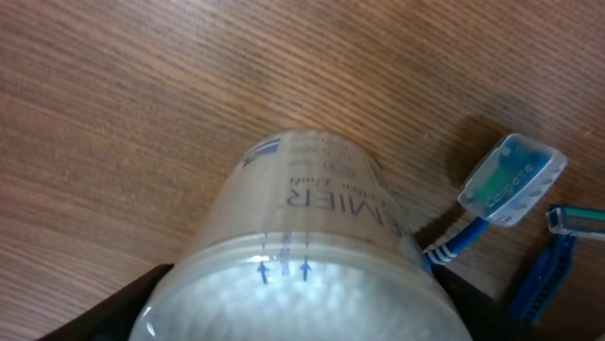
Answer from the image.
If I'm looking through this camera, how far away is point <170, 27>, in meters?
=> Somewhere near 0.117 m.
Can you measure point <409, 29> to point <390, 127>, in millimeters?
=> roughly 38 mm
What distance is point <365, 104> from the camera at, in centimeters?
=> Estimated at 12.6 cm.
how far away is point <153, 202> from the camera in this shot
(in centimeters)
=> Point <153, 202> sits about 15.1 cm away.
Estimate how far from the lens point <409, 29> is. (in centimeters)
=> It's roughly 11.3 cm from the lens.
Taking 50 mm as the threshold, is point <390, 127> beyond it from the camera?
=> Yes
